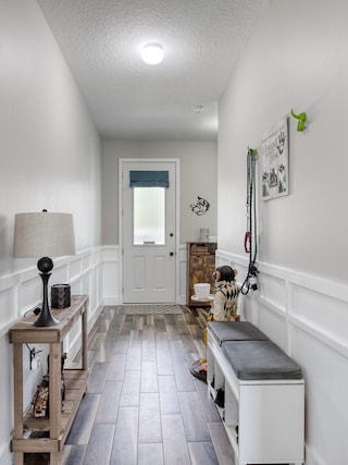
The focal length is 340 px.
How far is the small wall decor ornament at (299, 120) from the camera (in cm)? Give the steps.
Endpoints: (299, 112), (299, 132)
Real span ≈ 9.9 cm
Span in pixels = 132 - 112 = 20 px
Depth = focal length * real span / span in pixels = 340 * 9.9 / 20 = 168.3 cm
